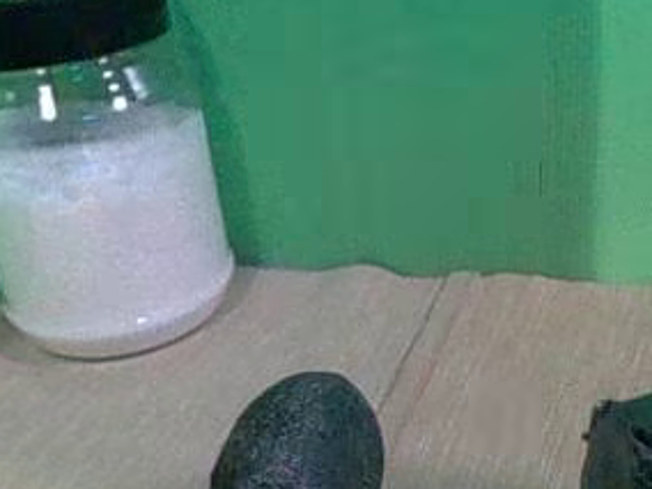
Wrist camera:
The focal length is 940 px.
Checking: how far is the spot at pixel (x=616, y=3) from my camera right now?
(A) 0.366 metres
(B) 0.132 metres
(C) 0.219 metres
(A)
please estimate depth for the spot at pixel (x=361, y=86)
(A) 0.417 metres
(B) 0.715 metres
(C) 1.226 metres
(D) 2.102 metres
(A)
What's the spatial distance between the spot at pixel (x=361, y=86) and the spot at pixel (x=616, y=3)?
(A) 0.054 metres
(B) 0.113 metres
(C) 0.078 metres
(B)
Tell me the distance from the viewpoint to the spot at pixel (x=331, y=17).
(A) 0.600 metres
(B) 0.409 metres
(B)
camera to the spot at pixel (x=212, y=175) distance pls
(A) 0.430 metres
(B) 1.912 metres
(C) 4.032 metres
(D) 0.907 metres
(A)
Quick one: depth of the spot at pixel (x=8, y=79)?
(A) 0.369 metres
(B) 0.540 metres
(A)
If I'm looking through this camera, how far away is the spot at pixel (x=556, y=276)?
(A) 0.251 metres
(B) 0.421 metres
(B)
